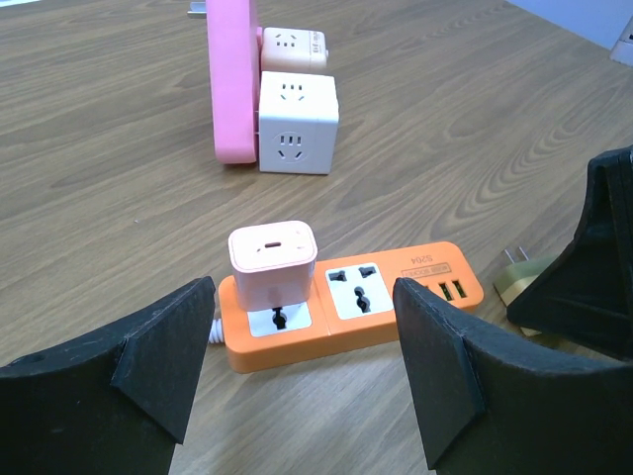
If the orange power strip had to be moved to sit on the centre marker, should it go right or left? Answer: left
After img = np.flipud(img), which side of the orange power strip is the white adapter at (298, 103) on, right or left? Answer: left
